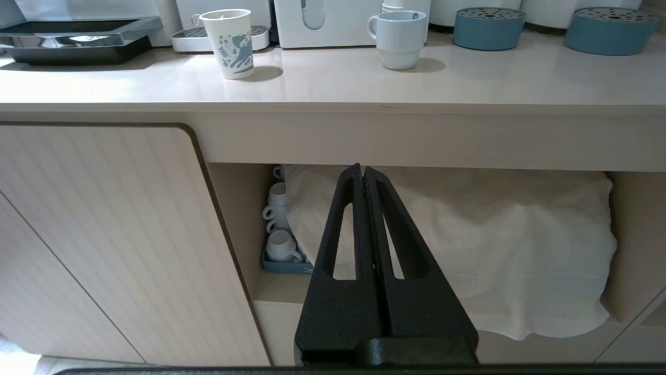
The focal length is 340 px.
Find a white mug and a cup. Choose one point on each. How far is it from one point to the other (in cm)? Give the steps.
White mug: at (281, 244), depth ≈ 82.5 cm
Cup: at (396, 27), depth ≈ 50.0 cm
Difference in the image plane ≈ 43.0 cm
Depth difference = 82.5 - 50.0 = 32.5 cm
Straight-line distance = √(difference in the image plane² + depth difference²) = √(43.0² + 32.5²) = 53.9 cm
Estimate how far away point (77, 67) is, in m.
0.631
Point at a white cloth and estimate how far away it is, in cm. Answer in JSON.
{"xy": [514, 224], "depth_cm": 69.3}
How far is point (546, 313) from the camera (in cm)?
72.3
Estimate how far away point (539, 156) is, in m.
0.486
